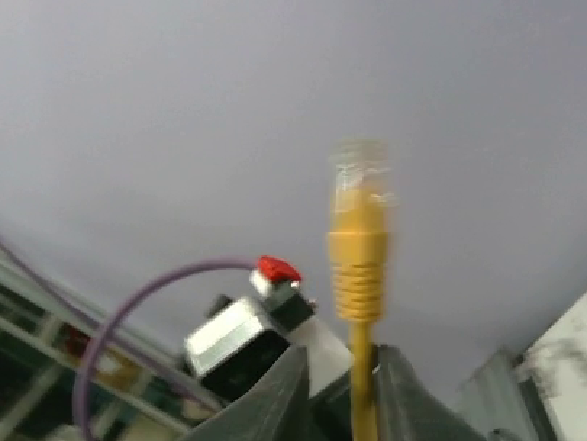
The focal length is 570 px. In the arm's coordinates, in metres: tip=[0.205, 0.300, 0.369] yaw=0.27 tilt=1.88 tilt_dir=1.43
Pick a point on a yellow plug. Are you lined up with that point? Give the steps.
Yellow plug: pixel (357, 241)
Going straight down, the gripper lands: below the picture
Gap right in the picture ≈ 0.029 m
Gap up in the picture ≈ -0.008 m, after correcting for the viewing angle (in raw pixels, the point is above the landing spot)
Picture right, in the arm's axes = (cos(yaw), sin(yaw)) = (cos(0.27), sin(0.27)) = (0.964, 0.267)
Picture up, in the arm's axes = (-sin(yaw), cos(yaw)) = (-0.267, 0.964)
Move = gap right × picture right + gap up × picture up = 0.029 × (0.964, 0.267) + (-0.008) × (-0.267, 0.964) = (0.030, 0.000) m
Target = tip + move = (0.205, 0.300) + (0.030, 0.000) = (0.235, 0.300) m
Distance to move = √(0.030² + 0.000²) = 0.030 m
Lined up (within 0.02 m)? 0.030 ≥ 0.02, so no
